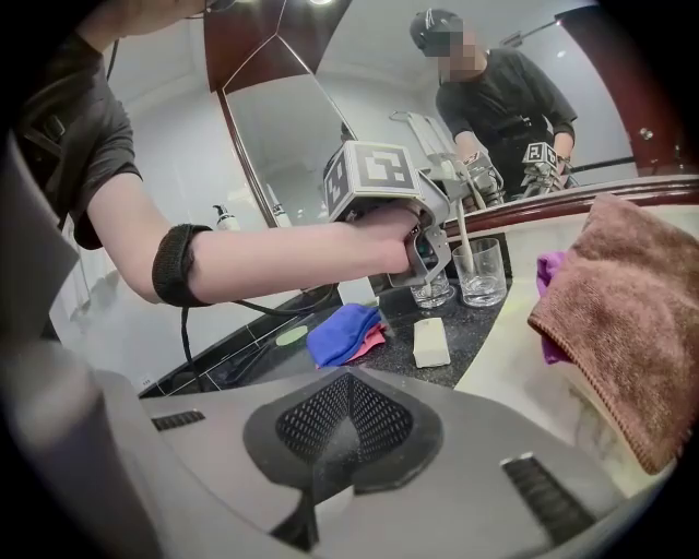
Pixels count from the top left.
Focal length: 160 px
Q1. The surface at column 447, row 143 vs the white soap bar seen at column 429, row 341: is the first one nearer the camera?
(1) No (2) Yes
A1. (1) No

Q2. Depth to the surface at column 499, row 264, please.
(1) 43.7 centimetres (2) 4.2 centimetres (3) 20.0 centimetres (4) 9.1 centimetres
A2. (3) 20.0 centimetres

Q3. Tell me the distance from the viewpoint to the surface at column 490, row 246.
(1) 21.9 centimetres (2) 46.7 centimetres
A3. (1) 21.9 centimetres

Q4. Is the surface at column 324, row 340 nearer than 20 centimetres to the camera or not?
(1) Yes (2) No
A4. (2) No

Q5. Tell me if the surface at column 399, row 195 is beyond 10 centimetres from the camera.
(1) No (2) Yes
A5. (2) Yes

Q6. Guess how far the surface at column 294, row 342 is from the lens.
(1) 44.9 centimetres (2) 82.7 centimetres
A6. (1) 44.9 centimetres

